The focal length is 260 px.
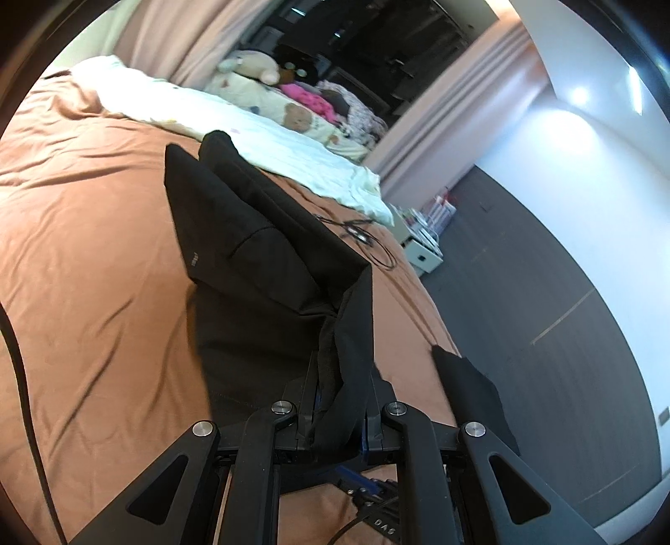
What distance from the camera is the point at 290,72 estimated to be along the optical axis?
136.6cm

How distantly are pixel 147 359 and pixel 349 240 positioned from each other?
0.676 meters

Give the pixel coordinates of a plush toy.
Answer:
[251,65]

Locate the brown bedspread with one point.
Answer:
(92, 234)

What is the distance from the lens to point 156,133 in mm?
530

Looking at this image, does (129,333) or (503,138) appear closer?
(129,333)

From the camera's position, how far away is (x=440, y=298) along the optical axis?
1.668 metres

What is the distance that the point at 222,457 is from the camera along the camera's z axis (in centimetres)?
6.2

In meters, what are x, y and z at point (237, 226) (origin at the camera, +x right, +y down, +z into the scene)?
(-0.062, -0.038, 0.145)

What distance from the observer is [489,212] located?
1502 mm

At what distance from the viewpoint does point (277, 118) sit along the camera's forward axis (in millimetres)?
1255

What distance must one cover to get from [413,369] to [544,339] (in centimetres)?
105.2

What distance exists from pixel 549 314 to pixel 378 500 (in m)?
1.434

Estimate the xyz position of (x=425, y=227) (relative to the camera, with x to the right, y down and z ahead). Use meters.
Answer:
(0.597, -0.430, 1.687)

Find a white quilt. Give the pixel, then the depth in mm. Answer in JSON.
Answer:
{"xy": [268, 138], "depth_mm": 902}

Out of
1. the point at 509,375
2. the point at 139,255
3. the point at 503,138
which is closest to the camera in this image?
the point at 139,255

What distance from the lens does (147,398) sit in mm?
214

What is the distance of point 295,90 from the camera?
1.289 meters

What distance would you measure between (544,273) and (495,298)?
35.8 centimetres

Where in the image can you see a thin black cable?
(356, 231)

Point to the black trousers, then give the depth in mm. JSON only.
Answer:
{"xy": [251, 234], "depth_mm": 146}

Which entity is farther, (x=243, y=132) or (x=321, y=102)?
(x=321, y=102)
